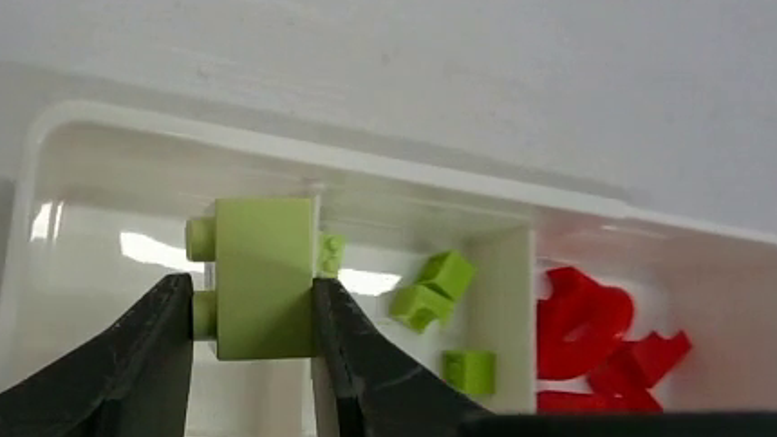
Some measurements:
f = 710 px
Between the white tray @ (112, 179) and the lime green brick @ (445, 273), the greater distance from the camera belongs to the lime green brick.
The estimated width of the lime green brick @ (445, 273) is 1.8 cm.
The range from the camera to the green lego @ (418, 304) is 26.0 cm.
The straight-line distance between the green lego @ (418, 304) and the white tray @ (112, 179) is 11.8 cm.
